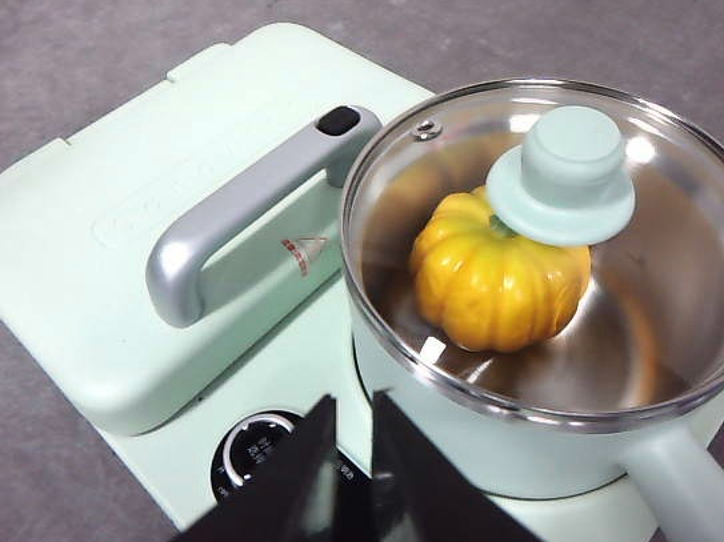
[INFO] direct distance the lid near 555,239–the point at 723,350 (cm): 6.9
[INFO] direct distance the point at 584,259–the point at 507,55 (cm): 31.2
[INFO] direct distance the point at 631,274–the point at 520,35 (cm): 34.0
[INFO] direct distance the point at 430,268–the point at 386,16 (cm): 37.8
